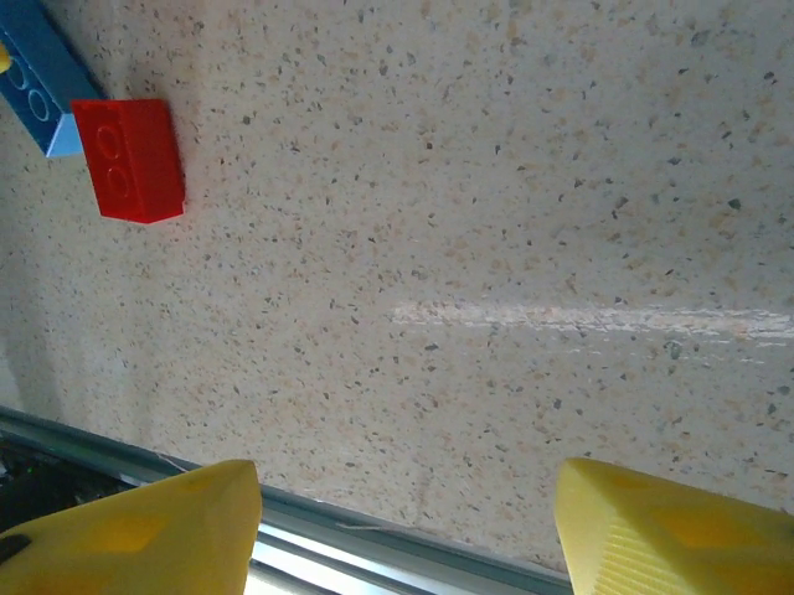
**If an object at the centre and the red lego at pixel (128, 139) were listed from left to right, would the red lego at pixel (128, 139) be listed after or before the centre object?**
before

**Moving the blue lego at pixel (45, 77) which way, left or right, would make it less off-centre in the picture?**
right

**Of the two upright gridlines in a rule-of-thirds overlay, which one, left or right, is closer to the red lego at pixel (128, 139)?**
left

